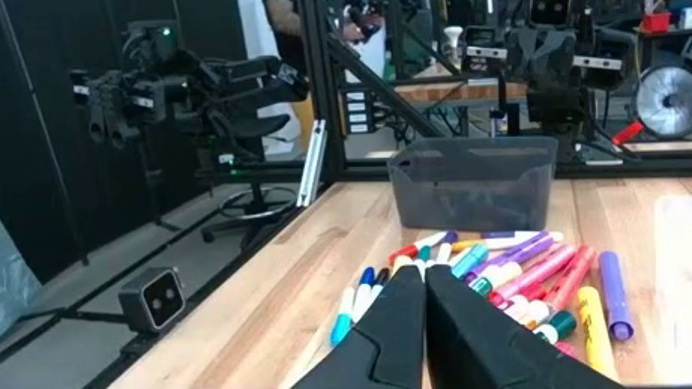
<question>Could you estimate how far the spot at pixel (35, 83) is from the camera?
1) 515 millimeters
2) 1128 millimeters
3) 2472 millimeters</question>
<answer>3</answer>
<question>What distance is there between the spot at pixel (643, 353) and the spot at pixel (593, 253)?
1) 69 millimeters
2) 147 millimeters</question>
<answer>2</answer>
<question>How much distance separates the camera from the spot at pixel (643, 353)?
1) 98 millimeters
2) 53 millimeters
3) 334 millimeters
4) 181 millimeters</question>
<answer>3</answer>
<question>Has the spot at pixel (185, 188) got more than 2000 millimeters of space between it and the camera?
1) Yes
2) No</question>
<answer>1</answer>
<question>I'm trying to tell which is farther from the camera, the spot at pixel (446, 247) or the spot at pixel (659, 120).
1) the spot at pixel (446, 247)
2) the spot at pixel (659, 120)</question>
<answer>2</answer>
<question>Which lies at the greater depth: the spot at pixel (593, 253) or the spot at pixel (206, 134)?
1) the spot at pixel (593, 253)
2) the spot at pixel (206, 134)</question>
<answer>2</answer>
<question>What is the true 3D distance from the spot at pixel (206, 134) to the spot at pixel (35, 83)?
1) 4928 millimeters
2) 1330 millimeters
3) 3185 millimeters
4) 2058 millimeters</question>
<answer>4</answer>
